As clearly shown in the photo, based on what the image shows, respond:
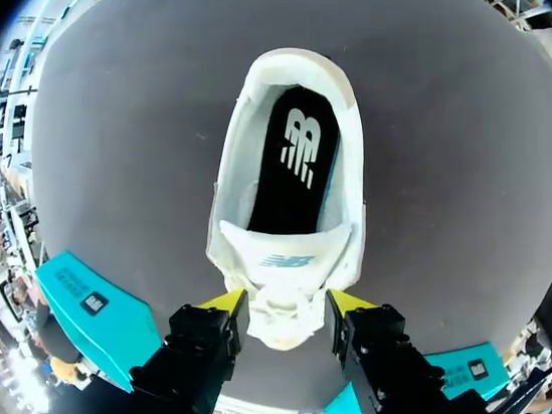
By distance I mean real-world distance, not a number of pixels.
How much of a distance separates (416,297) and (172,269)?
0.346m

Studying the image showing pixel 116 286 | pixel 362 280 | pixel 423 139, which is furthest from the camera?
pixel 116 286

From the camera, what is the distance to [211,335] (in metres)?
0.066

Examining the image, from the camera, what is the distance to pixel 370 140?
0.184 m

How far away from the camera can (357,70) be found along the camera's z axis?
0.545 feet

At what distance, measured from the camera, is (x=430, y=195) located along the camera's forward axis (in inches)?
7.28

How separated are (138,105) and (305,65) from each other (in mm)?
251

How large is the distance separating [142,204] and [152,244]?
0.061 m

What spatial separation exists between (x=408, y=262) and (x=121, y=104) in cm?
43.8

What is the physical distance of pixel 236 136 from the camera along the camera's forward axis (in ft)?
0.417

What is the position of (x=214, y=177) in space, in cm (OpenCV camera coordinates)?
(-6.7, -3.2, 22.3)

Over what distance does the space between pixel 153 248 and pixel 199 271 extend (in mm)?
82

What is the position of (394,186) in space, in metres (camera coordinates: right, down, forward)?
(0.120, -0.021, 0.191)

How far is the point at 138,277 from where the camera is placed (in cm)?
30.2

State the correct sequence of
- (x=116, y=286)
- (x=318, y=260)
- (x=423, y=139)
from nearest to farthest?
(x=318, y=260), (x=423, y=139), (x=116, y=286)

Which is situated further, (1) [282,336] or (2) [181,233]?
(2) [181,233]

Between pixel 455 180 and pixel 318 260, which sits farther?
pixel 455 180

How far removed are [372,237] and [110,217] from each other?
1.280 feet

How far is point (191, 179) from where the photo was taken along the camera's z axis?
229 millimetres

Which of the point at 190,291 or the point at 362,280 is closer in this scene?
the point at 362,280

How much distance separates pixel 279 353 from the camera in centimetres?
29.0

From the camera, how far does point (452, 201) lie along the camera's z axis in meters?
0.180

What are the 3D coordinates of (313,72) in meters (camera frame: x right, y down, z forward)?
(0.016, -0.060, 0.081)
